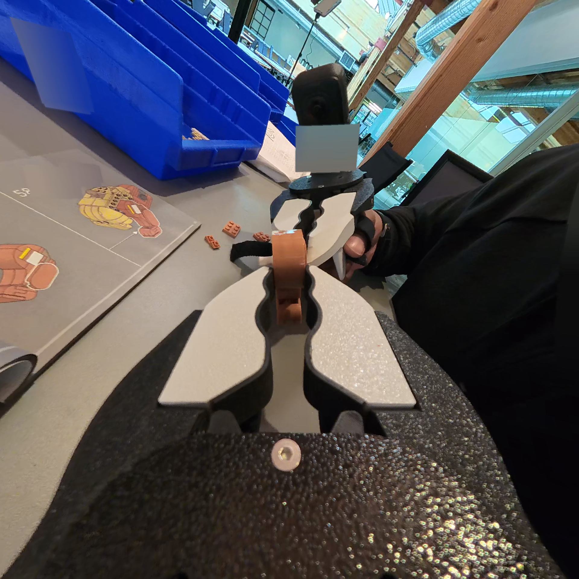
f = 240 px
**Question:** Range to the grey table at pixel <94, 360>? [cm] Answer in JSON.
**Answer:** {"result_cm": 13.3}

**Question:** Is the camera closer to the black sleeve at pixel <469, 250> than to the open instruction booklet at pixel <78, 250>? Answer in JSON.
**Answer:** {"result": false}

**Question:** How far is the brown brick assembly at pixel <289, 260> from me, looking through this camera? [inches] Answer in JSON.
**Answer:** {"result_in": 4.8}

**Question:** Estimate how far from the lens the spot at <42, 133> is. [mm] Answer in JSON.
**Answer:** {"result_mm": 222}

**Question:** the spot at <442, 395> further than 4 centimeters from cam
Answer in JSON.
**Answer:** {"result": true}

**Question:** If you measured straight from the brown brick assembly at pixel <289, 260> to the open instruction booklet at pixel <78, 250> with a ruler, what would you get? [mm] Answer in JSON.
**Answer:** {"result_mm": 150}

